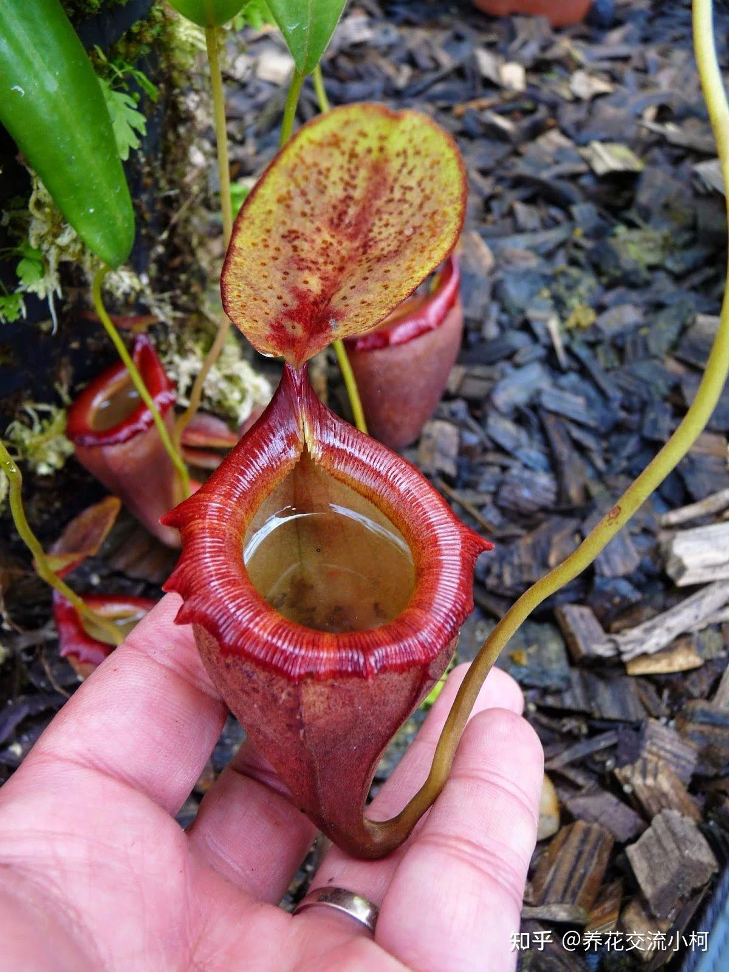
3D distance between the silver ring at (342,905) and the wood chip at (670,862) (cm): 9.9
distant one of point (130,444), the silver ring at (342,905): point (130,444)
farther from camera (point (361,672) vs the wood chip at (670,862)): wood chip at (670,862)
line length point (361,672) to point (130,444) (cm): 15.4
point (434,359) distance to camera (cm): 42.4
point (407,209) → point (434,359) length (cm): 18.1
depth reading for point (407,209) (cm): 24.4
